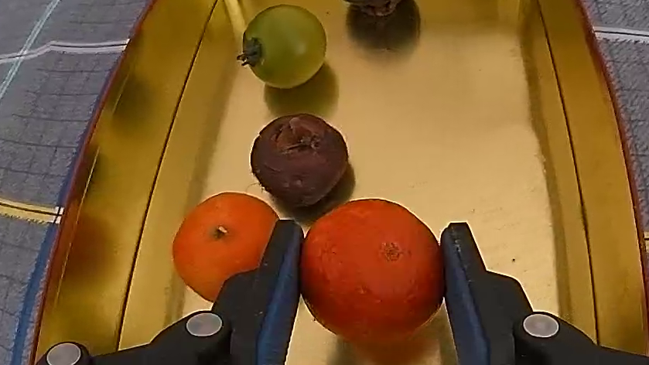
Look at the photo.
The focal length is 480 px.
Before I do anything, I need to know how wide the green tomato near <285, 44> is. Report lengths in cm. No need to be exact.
Close to 4 centimetres.
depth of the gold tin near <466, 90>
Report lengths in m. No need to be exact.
The gold tin near <466, 90> sits about 0.20 metres away.
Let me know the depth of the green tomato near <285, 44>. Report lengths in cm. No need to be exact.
The camera is 19 centimetres from the green tomato near <285, 44>.
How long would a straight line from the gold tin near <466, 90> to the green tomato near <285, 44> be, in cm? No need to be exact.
It's about 8 centimetres.
